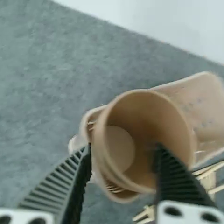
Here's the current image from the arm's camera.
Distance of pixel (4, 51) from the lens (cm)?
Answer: 29.8 cm, roughly.
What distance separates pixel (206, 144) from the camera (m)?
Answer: It's roughly 0.354 m from the lens.
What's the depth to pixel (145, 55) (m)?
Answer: That's 0.357 m.
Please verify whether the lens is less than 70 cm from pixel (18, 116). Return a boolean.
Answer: true
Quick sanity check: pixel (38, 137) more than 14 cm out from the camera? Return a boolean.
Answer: true
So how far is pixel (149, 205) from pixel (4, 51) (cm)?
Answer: Approximately 30.8 cm.
